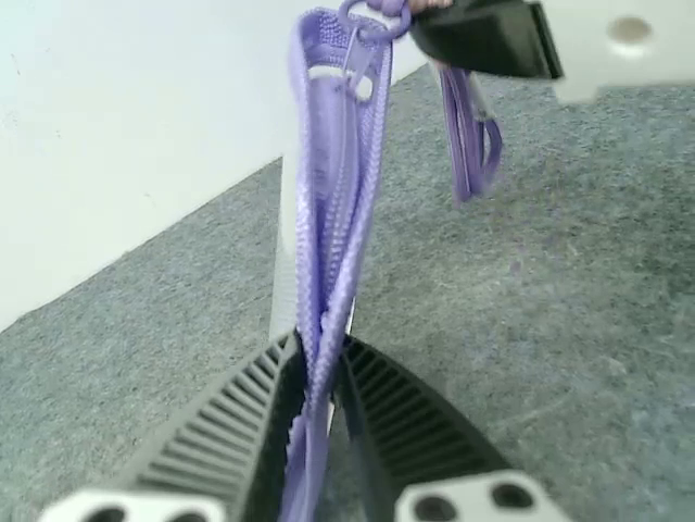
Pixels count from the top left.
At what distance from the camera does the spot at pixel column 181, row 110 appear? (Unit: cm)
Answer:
~47.0 cm
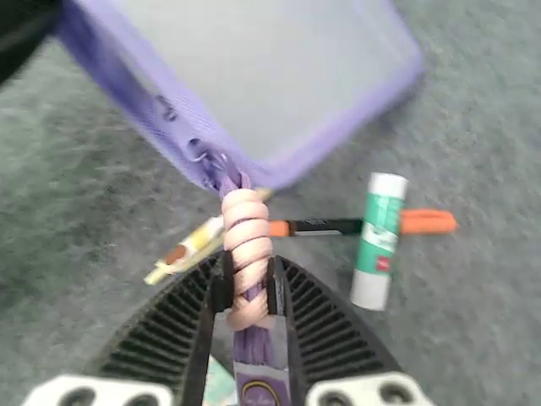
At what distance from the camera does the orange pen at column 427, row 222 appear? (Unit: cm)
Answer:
~25.2 cm
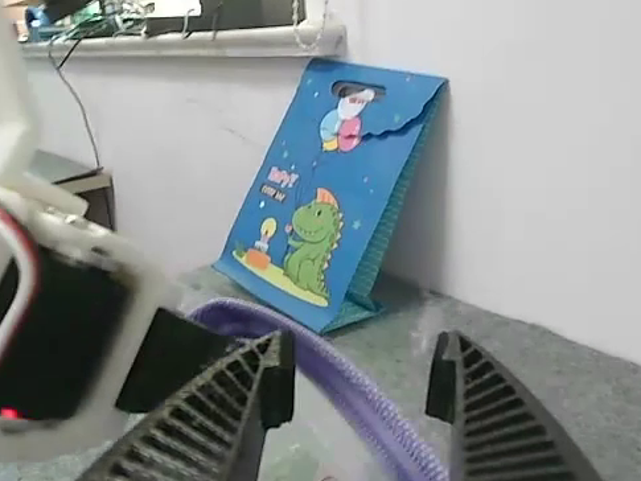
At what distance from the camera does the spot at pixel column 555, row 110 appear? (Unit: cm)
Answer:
~48.4 cm
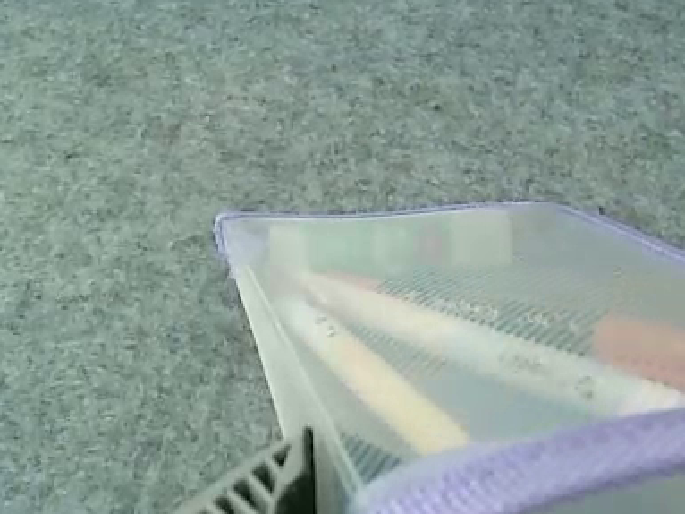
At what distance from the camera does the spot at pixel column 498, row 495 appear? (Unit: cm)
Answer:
~9.9 cm
